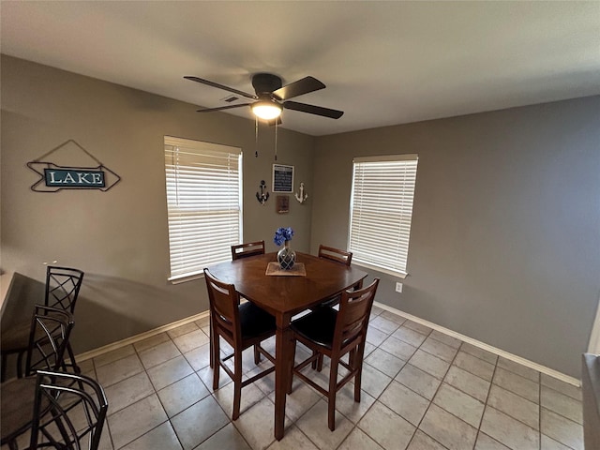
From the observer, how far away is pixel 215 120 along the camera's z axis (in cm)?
265

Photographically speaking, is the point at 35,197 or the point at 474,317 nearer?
the point at 35,197

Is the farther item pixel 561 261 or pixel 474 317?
pixel 474 317

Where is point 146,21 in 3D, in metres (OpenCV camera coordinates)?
(-0.77, -1.02, 1.22)

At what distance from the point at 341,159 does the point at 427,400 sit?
283cm

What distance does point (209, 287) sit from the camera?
1648 mm

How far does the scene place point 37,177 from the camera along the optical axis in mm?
1774

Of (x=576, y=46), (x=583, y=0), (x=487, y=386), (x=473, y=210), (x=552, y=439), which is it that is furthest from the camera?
(x=473, y=210)

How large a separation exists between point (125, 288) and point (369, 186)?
2.98 m

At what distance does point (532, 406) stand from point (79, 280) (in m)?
3.57

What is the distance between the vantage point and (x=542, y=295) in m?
2.16

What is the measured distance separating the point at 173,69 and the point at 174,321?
239 centimetres

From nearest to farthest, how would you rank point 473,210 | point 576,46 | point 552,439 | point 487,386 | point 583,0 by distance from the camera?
point 583,0
point 576,46
point 552,439
point 487,386
point 473,210

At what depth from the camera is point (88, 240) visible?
2.04 metres

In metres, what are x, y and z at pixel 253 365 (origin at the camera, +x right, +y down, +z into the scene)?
(-0.41, 1.24, 2.15)

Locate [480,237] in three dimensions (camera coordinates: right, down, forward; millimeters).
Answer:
(1810, 127, 2438)

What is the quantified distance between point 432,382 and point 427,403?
10.3 inches

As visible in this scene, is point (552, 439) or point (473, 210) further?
point (473, 210)

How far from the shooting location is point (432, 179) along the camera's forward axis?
271 centimetres

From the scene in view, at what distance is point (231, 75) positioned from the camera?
178 cm

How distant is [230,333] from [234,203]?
171cm

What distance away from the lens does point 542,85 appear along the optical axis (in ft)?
5.76

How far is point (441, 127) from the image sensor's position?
8.55ft
